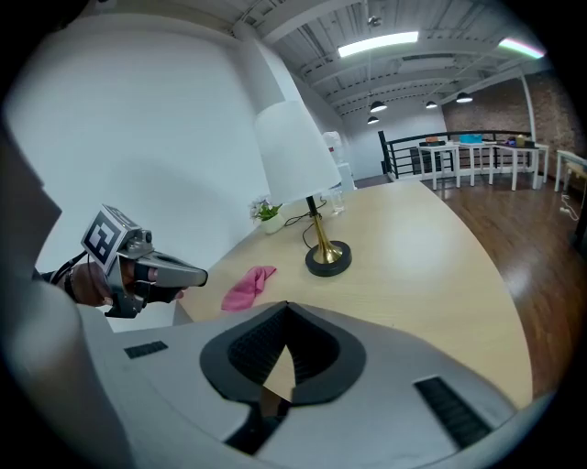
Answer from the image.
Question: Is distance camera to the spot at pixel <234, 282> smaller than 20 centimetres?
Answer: no

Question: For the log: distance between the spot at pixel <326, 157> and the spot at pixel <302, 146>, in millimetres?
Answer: 50

